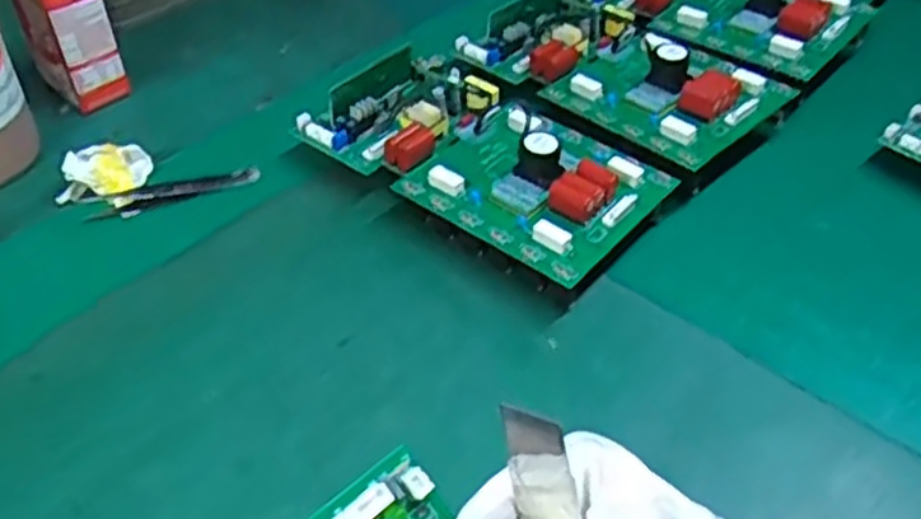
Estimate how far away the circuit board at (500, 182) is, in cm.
56.7
